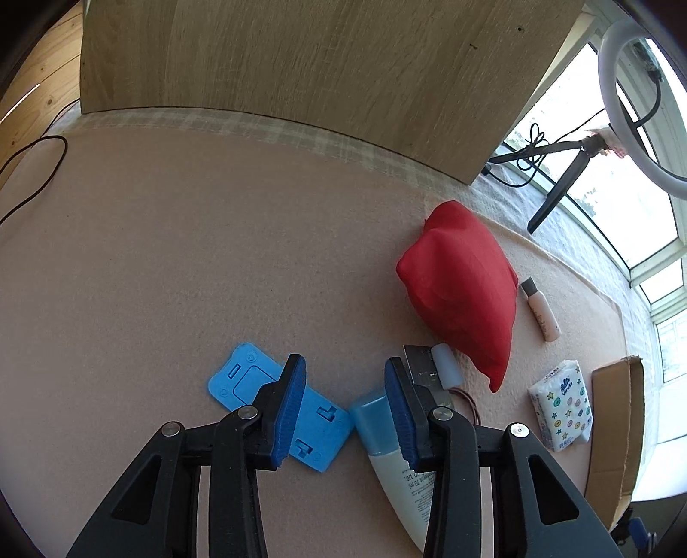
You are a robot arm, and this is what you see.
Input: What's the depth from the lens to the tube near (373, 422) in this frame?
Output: 11.4 cm.
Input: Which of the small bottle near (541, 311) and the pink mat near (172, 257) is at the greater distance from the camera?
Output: The small bottle.
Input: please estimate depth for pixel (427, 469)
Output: 6.0 cm.
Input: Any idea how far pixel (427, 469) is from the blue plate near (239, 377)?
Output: 10.1 cm.
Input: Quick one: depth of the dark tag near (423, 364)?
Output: 14.5 cm.
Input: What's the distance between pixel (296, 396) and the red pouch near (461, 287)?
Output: 10.3 cm.
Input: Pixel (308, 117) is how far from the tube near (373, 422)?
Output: 26.7 cm.
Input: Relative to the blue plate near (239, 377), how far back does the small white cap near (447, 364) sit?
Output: 2.7 cm.
